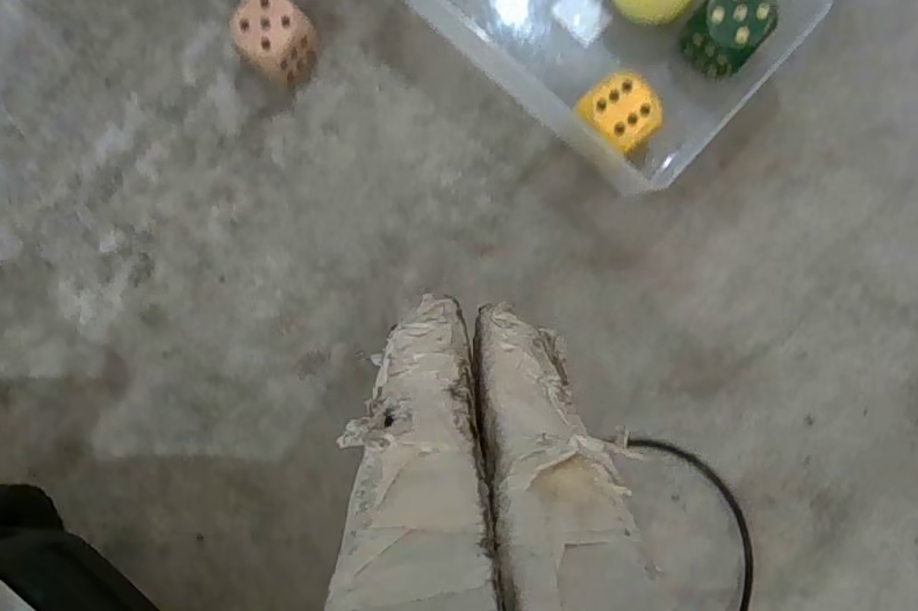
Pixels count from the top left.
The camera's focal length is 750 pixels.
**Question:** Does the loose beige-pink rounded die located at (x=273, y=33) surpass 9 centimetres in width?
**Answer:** Nope

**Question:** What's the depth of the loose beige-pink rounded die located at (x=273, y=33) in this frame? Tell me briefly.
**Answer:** 54.4 centimetres or so.

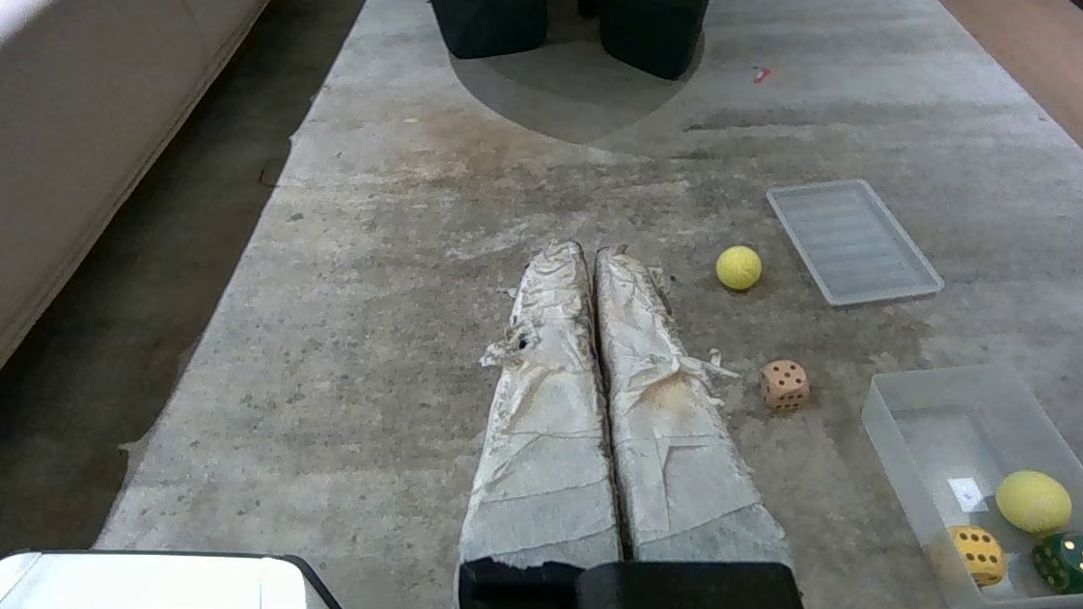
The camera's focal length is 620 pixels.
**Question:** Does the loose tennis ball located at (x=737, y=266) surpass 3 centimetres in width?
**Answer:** Yep

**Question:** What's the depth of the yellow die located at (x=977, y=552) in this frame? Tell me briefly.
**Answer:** 64.2 centimetres or so.

